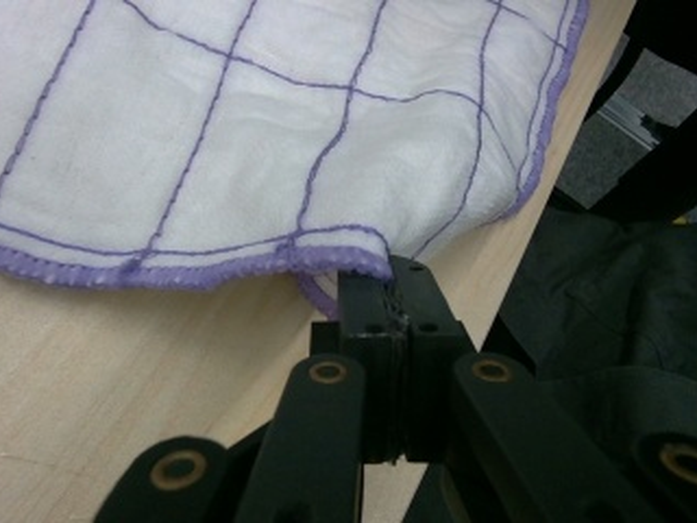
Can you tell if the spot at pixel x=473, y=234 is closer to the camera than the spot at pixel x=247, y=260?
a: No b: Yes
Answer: a: No
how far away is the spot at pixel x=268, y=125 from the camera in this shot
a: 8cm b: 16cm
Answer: b: 16cm
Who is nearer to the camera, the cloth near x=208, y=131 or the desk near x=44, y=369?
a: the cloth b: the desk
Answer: b: the desk
